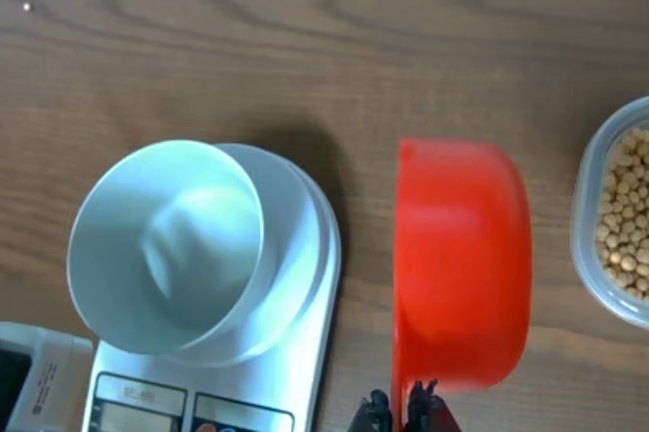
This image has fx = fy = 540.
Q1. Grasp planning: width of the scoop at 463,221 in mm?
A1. 26

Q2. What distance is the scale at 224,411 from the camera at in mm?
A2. 325

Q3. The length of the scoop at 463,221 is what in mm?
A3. 53

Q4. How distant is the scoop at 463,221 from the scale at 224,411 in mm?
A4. 269

